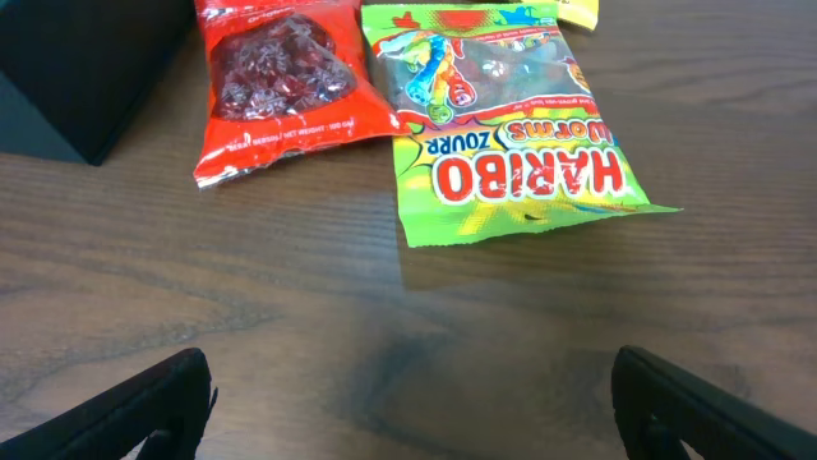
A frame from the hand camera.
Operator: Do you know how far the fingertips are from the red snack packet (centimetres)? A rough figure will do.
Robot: 17 cm
